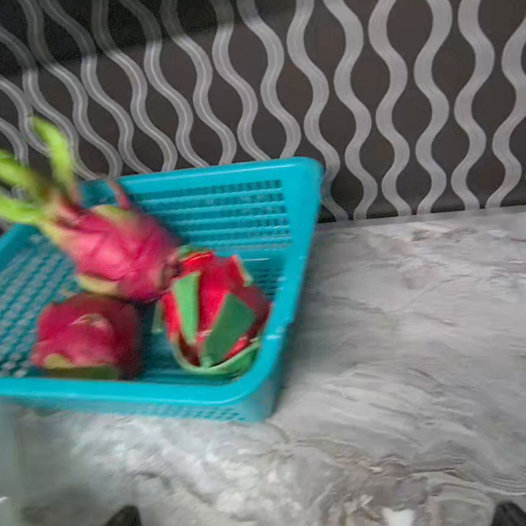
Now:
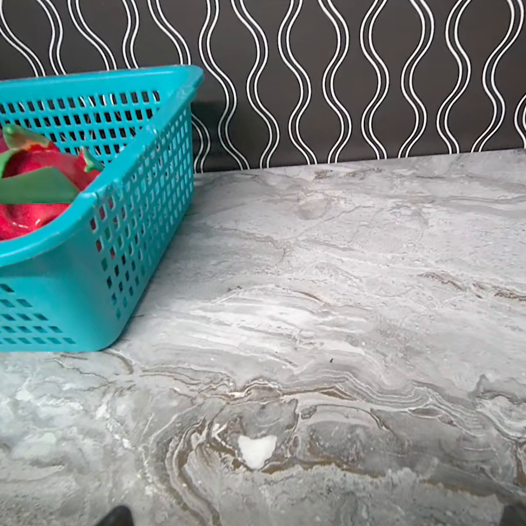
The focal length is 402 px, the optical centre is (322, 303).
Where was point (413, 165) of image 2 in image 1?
[506, 224]
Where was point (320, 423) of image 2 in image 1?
[447, 501]
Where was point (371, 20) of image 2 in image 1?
[471, 94]
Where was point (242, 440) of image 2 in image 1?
[385, 511]
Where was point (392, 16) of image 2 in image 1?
[490, 90]
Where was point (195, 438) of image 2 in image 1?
[348, 506]
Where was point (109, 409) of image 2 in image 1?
[278, 474]
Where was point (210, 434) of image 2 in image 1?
[360, 503]
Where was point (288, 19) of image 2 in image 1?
[389, 98]
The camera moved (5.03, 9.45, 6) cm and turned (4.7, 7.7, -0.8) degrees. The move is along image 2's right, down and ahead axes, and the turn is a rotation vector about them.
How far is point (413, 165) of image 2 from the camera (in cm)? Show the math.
Match in image 1: (506, 224)
Lens distortion: small, but non-square pixels can throw off triangulation
Depth by eye ≈ 42.8 cm
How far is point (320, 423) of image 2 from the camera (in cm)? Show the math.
Match in image 1: (447, 501)
Lens distortion: small, but non-square pixels can throw off triangulation
Depth by eye ≈ 22.6 cm
